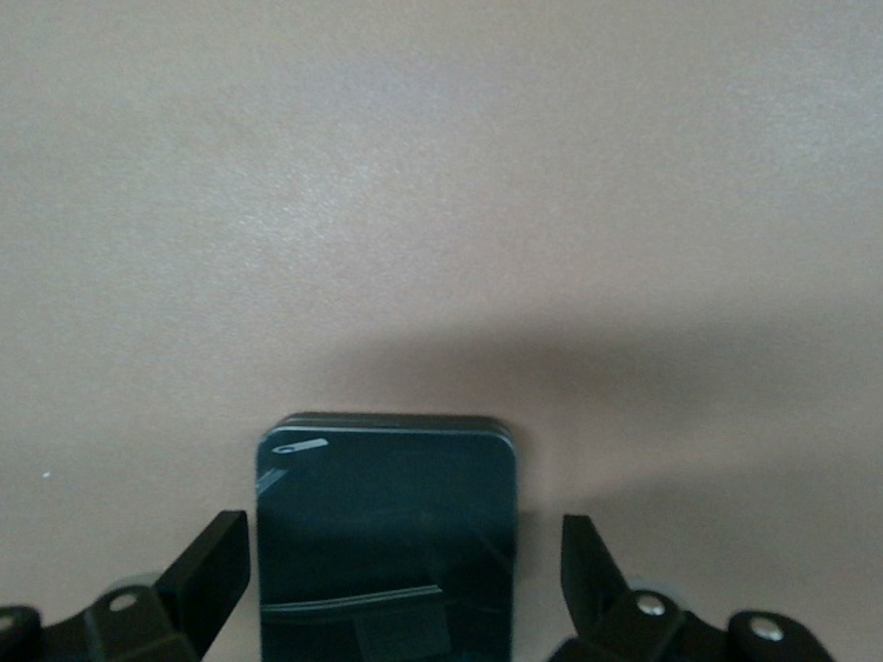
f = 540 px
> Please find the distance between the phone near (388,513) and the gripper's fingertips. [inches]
0.7
